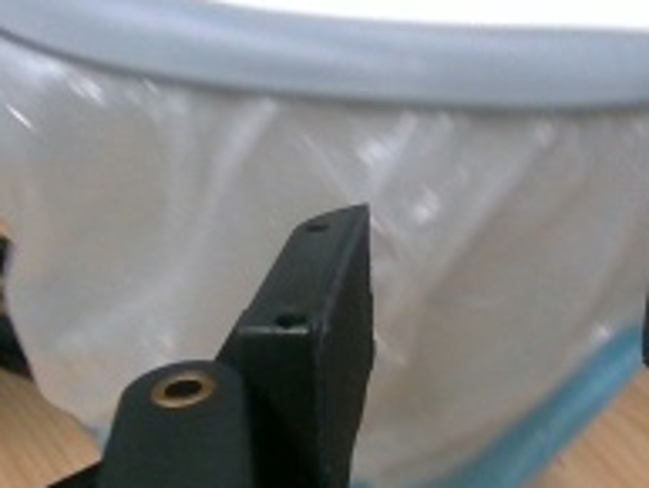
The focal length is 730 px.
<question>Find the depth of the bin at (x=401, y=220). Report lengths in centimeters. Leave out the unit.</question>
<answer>14.5</answer>
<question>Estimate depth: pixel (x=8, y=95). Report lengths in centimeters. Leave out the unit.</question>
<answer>14.9</answer>
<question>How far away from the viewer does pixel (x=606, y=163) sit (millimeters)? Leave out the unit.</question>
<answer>146</answer>
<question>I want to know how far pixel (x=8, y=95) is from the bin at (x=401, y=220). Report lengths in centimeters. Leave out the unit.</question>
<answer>7.9</answer>
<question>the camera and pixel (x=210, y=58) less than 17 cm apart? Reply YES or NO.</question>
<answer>YES.</answer>
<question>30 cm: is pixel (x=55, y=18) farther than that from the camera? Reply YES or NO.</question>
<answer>NO.</answer>
